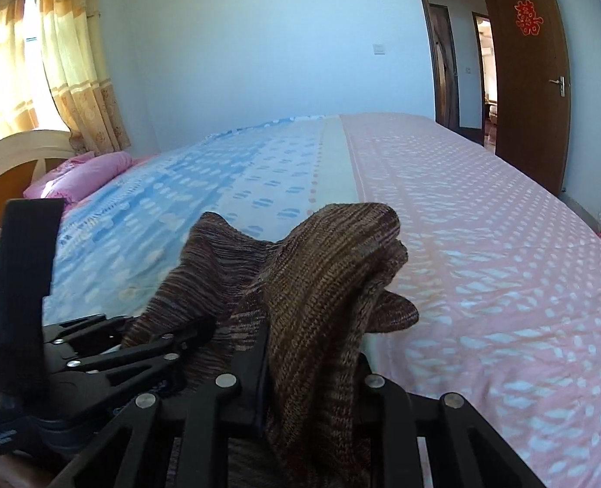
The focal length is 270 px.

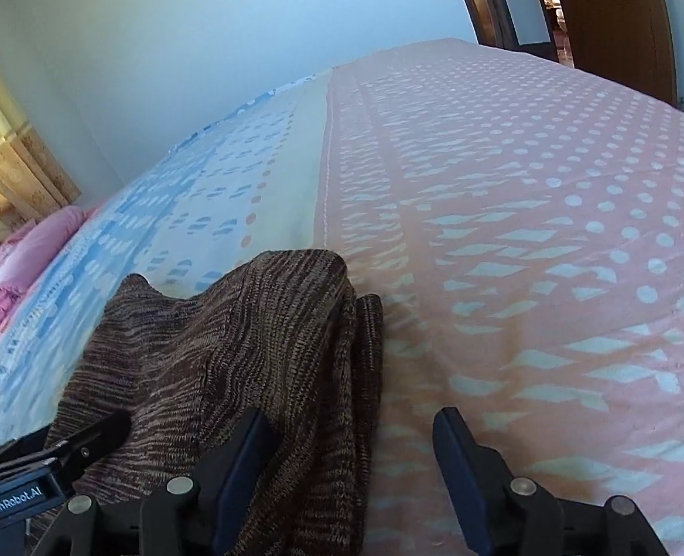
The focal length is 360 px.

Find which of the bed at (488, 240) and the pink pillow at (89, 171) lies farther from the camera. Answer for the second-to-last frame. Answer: pink pillow
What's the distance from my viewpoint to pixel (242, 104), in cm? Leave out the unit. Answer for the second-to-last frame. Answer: 194.9
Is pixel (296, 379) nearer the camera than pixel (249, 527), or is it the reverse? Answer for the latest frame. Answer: pixel (249, 527)
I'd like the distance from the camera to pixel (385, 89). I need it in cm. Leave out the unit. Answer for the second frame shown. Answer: 50.9
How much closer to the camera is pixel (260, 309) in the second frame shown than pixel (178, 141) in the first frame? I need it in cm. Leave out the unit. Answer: 198.9
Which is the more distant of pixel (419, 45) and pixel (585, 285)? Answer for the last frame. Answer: pixel (419, 45)
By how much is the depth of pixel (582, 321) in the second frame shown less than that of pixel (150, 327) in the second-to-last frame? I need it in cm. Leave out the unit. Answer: 4.0
